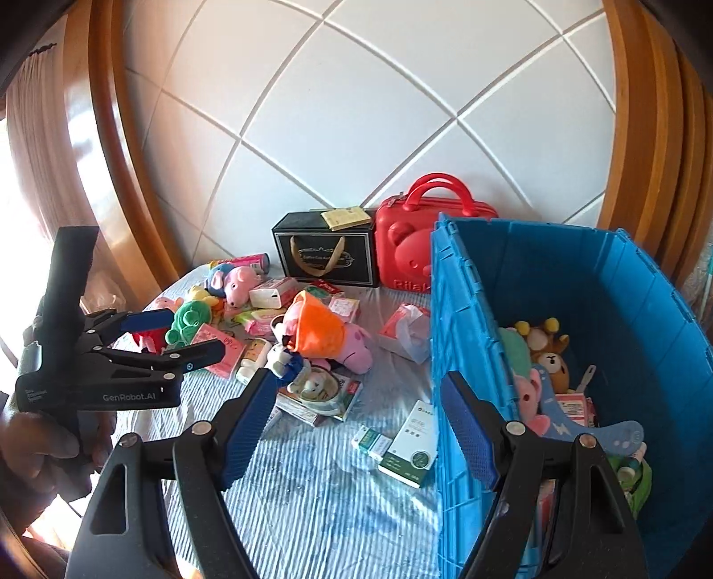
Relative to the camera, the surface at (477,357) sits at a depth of 21.3 cm.
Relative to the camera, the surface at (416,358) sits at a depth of 53.3 cm.
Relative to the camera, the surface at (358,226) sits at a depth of 66.2 cm.
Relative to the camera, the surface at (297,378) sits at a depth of 46.0 cm.
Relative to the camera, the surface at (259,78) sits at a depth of 52.9 cm.
